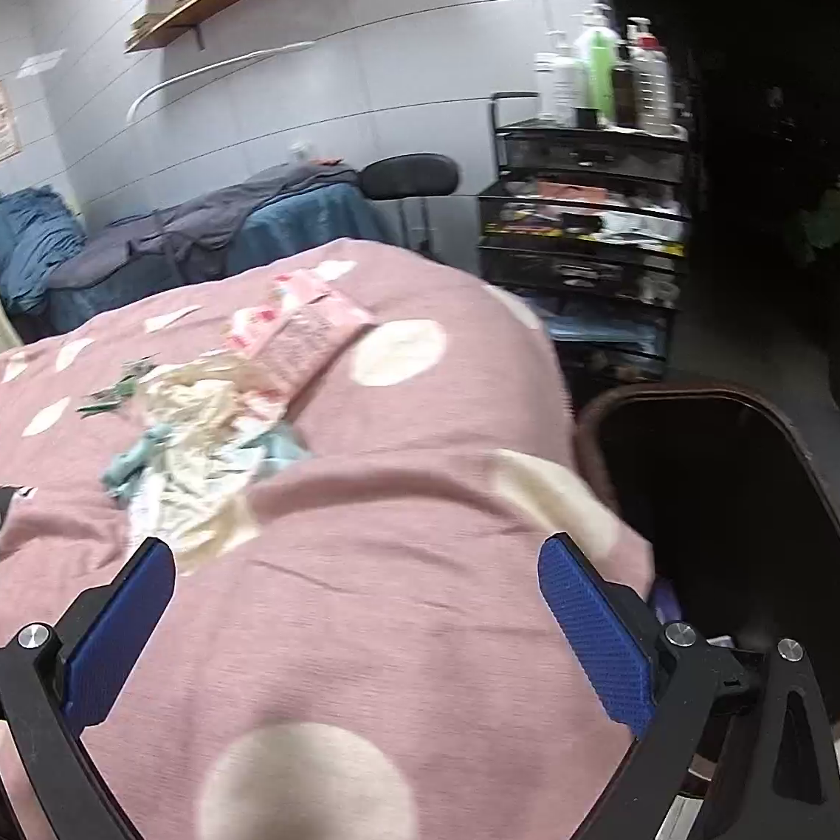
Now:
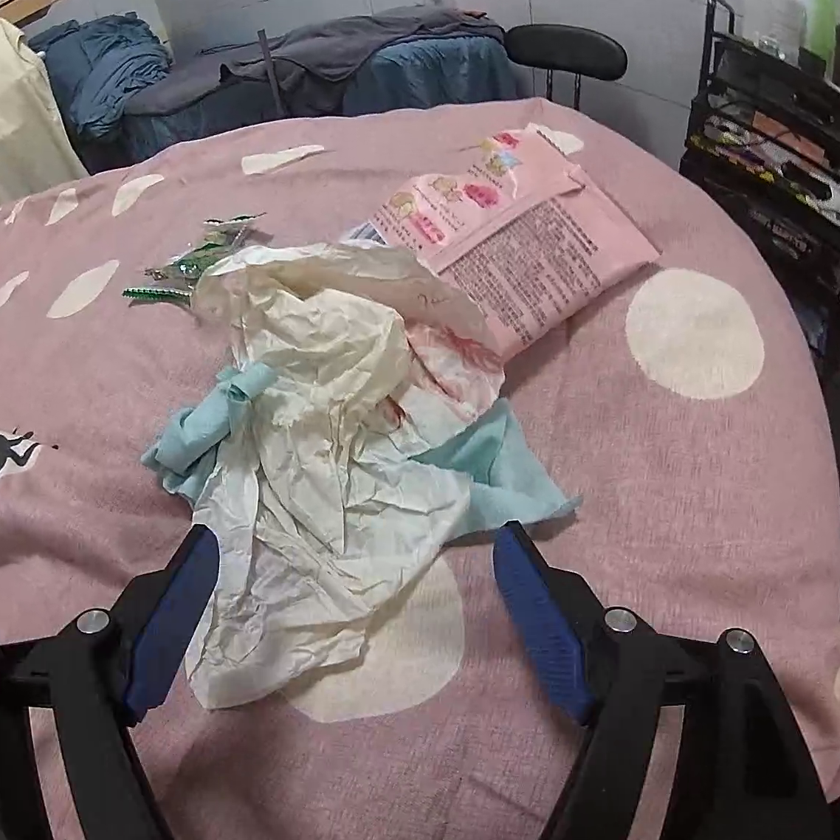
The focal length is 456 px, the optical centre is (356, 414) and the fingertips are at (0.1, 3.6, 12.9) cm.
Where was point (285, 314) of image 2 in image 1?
[177, 395]
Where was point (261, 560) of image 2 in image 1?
[165, 510]
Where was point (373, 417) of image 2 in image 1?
[220, 432]
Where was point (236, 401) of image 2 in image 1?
[150, 441]
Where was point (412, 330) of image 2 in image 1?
[244, 394]
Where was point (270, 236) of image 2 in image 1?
[163, 366]
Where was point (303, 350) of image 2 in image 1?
[186, 408]
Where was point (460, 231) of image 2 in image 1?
[257, 338]
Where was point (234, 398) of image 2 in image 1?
[149, 439]
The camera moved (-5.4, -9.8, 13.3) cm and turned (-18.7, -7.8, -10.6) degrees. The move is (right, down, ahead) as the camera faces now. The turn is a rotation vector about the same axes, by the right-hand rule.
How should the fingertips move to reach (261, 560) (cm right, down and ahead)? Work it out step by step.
In image 1: (165, 510)
Lens distortion: significant, but it mostly cancels in the depth
Without the rotation = (165, 510) rotated by (18.7, 7.8, 10.6) degrees = (235, 330)
Parallax in y = 330 - 560 = -230 px
Pixels from centre = 330 - 414 = -84 px
Depth = (focal length × move down - pixels from centre × move ahead) / parallax = (456 × (-9.8) - (-84) × 13.3) / (-230) = (-4468.8 - (-1117.2)) / (-230) = -3351.6 / (-230) = 14.6 cm
Right of the camera ≈ -3.2 cm
Down from the camera ≈ 4.9 cm
From the fingertips = (right, down, depth) - fingertips = (-3.2, 4.9, 14.6) - (0.1, 3.6, 12.9) = (-3.3, 1.3, 1.7) cm
Between the fingers? maybe
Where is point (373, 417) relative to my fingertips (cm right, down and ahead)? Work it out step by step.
In image 1: (220, 432)
Lens distortion: small
Without the rotation = (220, 432) rotated by (18.7, 7.8, 10.6) degrees = (294, 261)
Parallax in y = 261 - 417 = -156 px
Pixels from centre = 261 - 414 = -153 px
Depth = (focal length × move down - pixels from centre × move ahead) / parallax = (456 × (-9.8) - (-153) × 13.3) / (-156) = (-4468.8 - (-2034.9)) / (-156) = -2433.9 / (-156) = 15.6 cm
Right of the camera = (x - centre x) × depth / focal length = (373 - 356) × 15.6 / 456 = 0.6 cm
Down from the camera = (y - centre y) × depth / focal length = (417 - 414) × 15.6 / 456 = 0.1 cm
From the fingertips = (right, down, depth) - fingertips = (0.6, 0.1, 15.6) - (0.1, 3.6, 12.9) = (0.5, -3.5, 2.7) cm
Between the fingers? no
